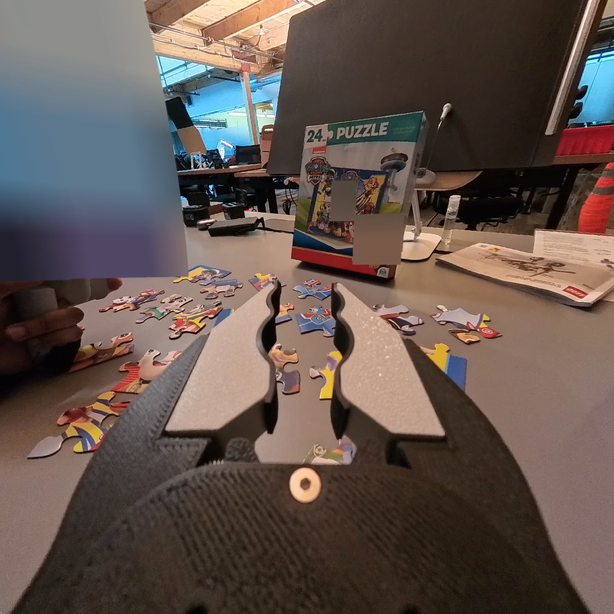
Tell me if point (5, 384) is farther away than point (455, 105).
No.

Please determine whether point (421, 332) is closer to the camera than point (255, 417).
No.

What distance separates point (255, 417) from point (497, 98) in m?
0.464 m.

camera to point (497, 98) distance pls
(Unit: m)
0.324 m.

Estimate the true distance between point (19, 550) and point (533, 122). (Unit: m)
0.583 m.

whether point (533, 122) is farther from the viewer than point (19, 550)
Yes.

